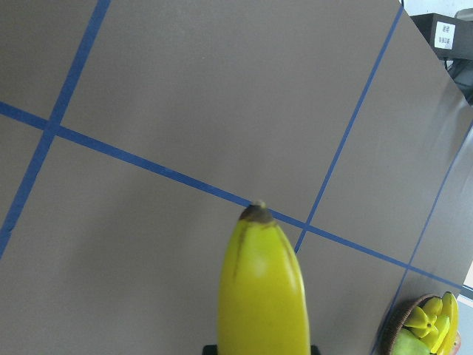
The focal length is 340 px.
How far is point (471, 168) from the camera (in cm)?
87.8
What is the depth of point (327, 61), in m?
0.498
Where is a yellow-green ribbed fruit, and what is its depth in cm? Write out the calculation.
Position in the image: (263, 321)
Edges: (221, 278), (301, 278)
Size in the image = 301 - 221 = 80 px
Actual size ≈ 3.3 cm
Distance = focal length * actual size / size in the image = 340 * 3.3 / 80 = 14.0 cm
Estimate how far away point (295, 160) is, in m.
0.509
